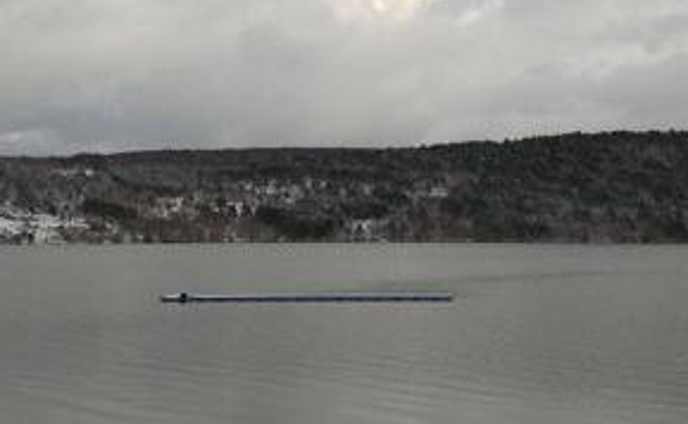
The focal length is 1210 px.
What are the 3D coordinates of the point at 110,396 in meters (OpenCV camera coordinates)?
(-9.41, 7.44, 48.53)

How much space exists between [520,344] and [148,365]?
23479mm

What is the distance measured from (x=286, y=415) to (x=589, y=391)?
13.7 metres

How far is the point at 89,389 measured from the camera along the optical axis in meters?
50.6

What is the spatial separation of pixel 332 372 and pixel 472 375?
6668mm

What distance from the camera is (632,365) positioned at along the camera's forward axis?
2366 inches

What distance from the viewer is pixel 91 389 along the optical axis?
50623 millimetres

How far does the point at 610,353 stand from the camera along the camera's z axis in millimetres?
66231

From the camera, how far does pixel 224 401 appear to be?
4767 centimetres

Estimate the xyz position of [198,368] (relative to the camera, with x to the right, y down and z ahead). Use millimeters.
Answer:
(-7163, 7666, 59412)

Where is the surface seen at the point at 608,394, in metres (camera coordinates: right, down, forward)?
(10.51, 7.25, 49.24)

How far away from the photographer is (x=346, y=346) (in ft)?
234

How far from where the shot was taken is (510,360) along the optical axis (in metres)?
62.7

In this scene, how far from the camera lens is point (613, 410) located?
44522 mm

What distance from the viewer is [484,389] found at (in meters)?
51.0

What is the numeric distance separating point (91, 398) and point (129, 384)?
4.79 m

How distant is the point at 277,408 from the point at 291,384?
7606 millimetres
